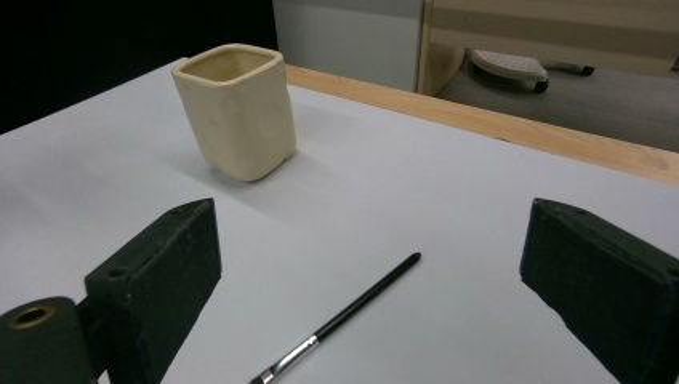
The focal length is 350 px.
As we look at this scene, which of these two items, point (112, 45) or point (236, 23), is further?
point (236, 23)

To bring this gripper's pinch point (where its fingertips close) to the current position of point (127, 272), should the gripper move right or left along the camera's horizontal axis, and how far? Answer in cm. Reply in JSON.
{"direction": "left", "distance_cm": 4.6}

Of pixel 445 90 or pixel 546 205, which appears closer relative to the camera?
pixel 546 205

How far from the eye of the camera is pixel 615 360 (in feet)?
0.23

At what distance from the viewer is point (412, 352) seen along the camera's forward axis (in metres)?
0.21

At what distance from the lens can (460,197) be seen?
315 millimetres

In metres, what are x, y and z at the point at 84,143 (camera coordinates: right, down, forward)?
(-0.314, -0.062, 0.427)

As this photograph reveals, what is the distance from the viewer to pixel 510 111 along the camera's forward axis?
1.56 meters

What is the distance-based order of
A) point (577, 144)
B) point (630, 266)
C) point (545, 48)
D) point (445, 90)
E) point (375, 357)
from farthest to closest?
1. point (445, 90)
2. point (545, 48)
3. point (577, 144)
4. point (375, 357)
5. point (630, 266)

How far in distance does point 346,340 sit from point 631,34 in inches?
52.34

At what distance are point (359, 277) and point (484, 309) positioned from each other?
88 millimetres

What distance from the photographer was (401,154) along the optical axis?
368mm

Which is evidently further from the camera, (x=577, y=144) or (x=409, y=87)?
(x=409, y=87)

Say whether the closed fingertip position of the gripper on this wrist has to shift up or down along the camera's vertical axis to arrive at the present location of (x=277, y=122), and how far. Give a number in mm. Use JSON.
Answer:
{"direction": "up", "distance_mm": 75}

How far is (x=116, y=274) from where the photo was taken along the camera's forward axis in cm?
6.2

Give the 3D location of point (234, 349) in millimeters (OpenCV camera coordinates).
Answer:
(-67, 101, 223)

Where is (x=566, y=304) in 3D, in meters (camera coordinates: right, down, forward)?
(0.054, 0.027, 0.082)

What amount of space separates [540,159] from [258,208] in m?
0.28

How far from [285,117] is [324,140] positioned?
2.82 inches

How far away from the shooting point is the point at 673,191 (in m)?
0.30

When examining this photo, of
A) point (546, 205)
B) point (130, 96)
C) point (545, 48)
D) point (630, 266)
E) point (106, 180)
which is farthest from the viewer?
point (545, 48)

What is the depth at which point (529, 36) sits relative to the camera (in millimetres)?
1192

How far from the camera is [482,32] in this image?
4.170ft

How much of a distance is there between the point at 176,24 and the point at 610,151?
114.6 centimetres

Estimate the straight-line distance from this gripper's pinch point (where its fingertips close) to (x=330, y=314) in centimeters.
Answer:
14.7

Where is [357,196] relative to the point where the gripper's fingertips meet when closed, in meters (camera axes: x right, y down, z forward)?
(0.010, -0.005, 0.212)

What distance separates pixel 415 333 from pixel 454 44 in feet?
4.55
